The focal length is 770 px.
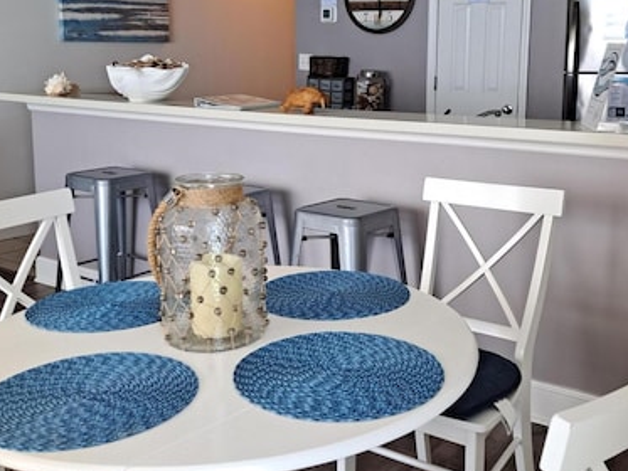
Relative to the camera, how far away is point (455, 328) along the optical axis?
1.58 metres

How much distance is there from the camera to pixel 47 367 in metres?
1.41

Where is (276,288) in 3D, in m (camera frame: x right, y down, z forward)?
(-0.09, 0.12, 1.82)

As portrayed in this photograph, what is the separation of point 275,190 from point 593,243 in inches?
53.8

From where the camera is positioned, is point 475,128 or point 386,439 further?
point 475,128

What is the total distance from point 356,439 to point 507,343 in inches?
68.1

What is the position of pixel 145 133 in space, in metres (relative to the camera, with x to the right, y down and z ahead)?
(-0.82, -0.50, 3.77)

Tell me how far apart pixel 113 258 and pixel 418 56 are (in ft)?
9.48

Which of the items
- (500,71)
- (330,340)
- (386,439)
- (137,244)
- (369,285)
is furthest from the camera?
(500,71)

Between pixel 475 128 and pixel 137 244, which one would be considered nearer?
pixel 475 128

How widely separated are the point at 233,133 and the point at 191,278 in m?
2.03

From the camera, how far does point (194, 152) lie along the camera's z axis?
142 inches

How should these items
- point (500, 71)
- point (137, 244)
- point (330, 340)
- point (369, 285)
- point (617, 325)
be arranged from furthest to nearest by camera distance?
point (500, 71) > point (137, 244) > point (617, 325) > point (369, 285) > point (330, 340)

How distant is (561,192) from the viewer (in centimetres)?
201

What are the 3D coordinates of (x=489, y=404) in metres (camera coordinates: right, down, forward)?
(0.42, 0.40, 1.85)

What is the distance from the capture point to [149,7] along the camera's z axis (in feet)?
18.7

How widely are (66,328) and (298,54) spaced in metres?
4.79

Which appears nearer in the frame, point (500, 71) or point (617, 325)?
point (617, 325)

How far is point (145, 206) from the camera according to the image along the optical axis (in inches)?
154

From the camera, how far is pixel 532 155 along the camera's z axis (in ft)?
8.37

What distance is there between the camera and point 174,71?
3529 mm

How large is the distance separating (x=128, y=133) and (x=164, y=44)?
2.28 meters

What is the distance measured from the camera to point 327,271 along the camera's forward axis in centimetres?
197
